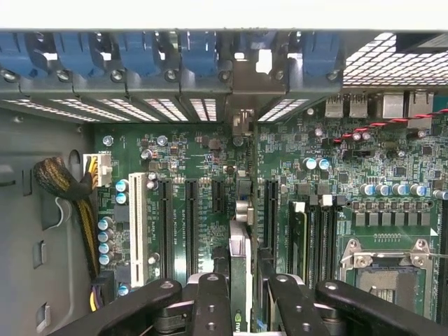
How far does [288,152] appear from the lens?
0.21 meters

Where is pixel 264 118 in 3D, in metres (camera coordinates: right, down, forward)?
(0.028, -0.036, 0.187)

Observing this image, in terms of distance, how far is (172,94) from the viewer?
0.11 m

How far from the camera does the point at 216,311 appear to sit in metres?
0.08

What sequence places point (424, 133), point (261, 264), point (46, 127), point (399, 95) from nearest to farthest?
1. point (261, 264)
2. point (46, 127)
3. point (399, 95)
4. point (424, 133)

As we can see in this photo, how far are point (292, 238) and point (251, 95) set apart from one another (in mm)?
141

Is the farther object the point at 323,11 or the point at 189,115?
the point at 189,115

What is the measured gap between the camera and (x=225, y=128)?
21.3 centimetres

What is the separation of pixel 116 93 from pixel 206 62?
39mm

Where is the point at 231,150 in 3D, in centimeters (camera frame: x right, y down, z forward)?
(0.6, -1.6, 21.4)

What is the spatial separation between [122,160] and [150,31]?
6.36 inches

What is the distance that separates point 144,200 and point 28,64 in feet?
0.42

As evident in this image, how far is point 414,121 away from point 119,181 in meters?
0.22

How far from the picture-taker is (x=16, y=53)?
89mm

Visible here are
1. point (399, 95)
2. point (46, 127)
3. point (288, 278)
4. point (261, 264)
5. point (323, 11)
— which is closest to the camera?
point (323, 11)

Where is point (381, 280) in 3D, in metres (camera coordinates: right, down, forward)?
(0.127, 0.088, 0.219)

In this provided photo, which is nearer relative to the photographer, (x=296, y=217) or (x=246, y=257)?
(x=246, y=257)

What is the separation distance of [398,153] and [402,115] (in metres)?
0.03

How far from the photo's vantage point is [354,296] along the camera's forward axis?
92 millimetres

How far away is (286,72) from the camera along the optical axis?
0.10 meters

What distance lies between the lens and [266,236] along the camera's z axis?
0.708ft

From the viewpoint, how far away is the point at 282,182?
0.706 feet
